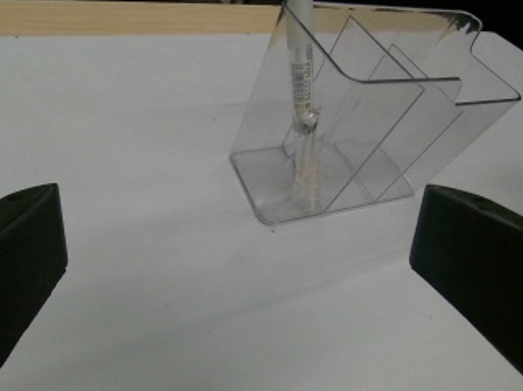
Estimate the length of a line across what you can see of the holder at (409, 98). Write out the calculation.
Physical span ≈ 14.2 cm
Edge pixels: (243, 121), (492, 71)
Span in pixels = √((492 − 243)² + (121 − 71)²) = 254 px
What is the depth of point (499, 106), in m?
0.183
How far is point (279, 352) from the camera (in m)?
0.168
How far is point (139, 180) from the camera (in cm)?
21.2
